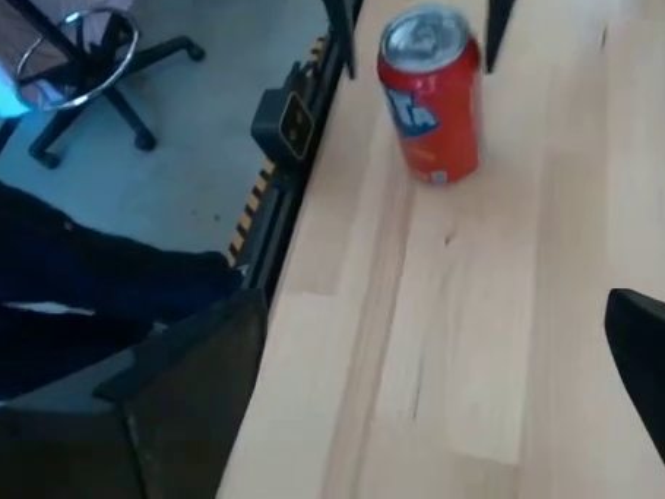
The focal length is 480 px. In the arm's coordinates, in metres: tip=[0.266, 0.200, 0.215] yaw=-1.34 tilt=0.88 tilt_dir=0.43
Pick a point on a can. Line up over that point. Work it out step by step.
Can: at (430, 51)
Going straight down, the gripper lands at: (492, 426)
Offset right in the image ≈ -0.011 m
Offset up in the image ≈ 0.189 m
Image right, in the arm's axes = (cos(yaw), sin(yaw)) = (cos(-1.34), sin(-1.34)) = (0.229, -0.973)
Image up, in the arm's axes = (-sin(yaw), cos(yaw)) = (0.973, 0.229)
Move = offset right × image right + offset up × image up = -0.011 × (0.229, -0.973) + 0.189 × (0.973, 0.229) = (0.181, 0.054) m
Goal = tip + move = (0.266, 0.200) + (0.181, 0.054) = (0.447, 0.254) m
Distance to move = √(0.181² + 0.054²) = 0.189 m
Already lined up (within 0.02 m)? 0.189 ≥ 0.02, so no
